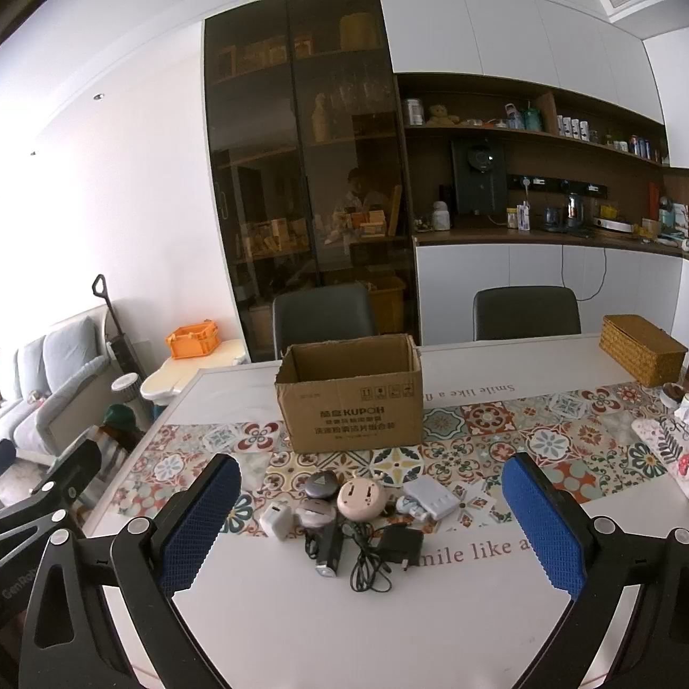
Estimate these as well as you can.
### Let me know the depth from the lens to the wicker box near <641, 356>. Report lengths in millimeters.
586 millimeters.

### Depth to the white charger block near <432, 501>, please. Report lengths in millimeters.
417 millimeters.

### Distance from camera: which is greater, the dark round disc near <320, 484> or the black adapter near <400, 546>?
The dark round disc.

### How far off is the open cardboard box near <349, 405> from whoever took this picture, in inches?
19.9 inches.

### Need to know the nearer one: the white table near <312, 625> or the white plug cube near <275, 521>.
The white table.

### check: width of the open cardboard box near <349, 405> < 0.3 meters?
Yep.

